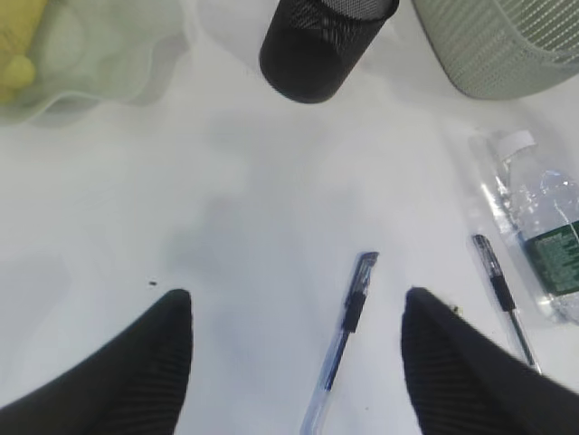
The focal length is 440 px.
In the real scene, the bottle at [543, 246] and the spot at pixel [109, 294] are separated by 35 cm, point to point.
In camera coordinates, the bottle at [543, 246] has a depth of 38 cm.
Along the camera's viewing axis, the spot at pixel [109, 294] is 28 cm out.
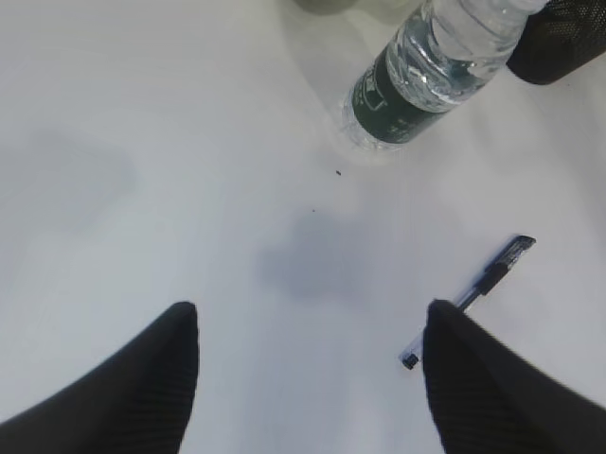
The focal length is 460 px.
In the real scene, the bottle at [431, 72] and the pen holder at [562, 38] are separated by 18 cm, point to point.
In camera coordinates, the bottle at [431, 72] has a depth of 26 cm.
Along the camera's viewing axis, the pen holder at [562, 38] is 37 cm out.
